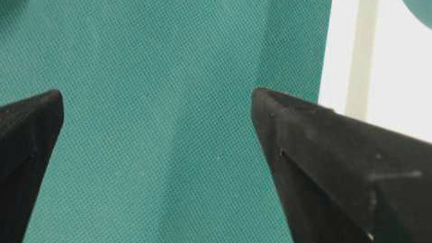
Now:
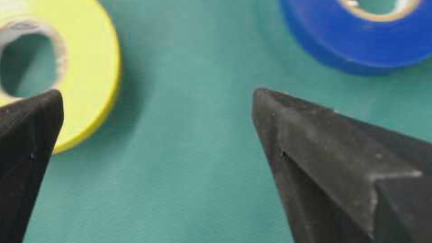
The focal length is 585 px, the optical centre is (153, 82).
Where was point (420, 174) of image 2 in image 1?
on the gripper
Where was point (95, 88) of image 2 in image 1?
out of view
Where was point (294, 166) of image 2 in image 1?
on the gripper
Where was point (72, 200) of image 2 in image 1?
out of view
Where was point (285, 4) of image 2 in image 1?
out of view
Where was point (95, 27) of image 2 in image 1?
out of view
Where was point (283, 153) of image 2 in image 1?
on the gripper
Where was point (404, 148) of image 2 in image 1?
on the gripper
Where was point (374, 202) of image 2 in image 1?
on the gripper
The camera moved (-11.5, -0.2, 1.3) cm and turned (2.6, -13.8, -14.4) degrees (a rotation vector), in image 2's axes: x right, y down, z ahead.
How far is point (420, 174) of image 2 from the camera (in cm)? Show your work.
In image 1: it moves with the camera, so can't triangulate
Estimated depth: about 8.7 cm
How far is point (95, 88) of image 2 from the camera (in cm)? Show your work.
In image 1: out of view, so can't triangulate
Estimated depth: about 22.3 cm
